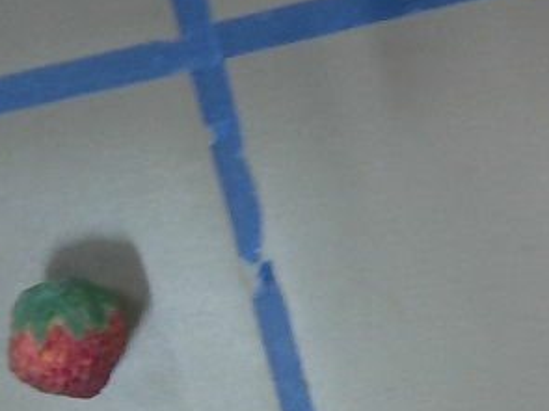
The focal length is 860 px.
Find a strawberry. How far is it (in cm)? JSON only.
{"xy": [69, 322], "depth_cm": 23.0}
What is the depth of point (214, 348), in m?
0.257
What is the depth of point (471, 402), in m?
0.258
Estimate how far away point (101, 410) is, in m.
0.265
